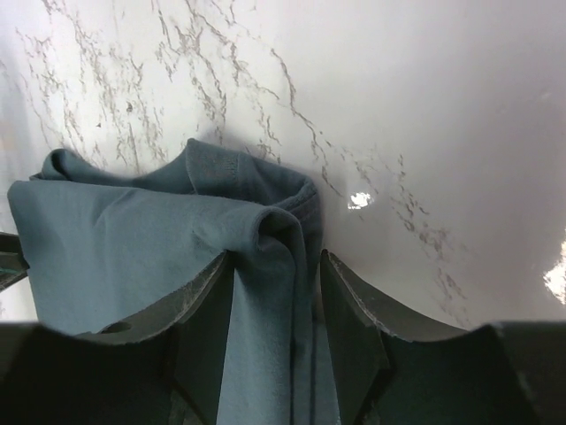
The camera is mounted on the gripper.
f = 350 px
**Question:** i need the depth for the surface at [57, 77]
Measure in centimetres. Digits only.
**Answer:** 24.9

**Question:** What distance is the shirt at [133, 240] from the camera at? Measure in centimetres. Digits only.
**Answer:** 19.8

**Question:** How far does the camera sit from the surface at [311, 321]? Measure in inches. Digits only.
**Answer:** 6.0

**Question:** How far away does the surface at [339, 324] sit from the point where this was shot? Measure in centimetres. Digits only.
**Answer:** 10.6

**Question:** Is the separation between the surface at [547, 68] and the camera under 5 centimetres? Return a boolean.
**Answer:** False

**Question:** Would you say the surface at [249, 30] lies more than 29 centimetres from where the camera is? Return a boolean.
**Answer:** False

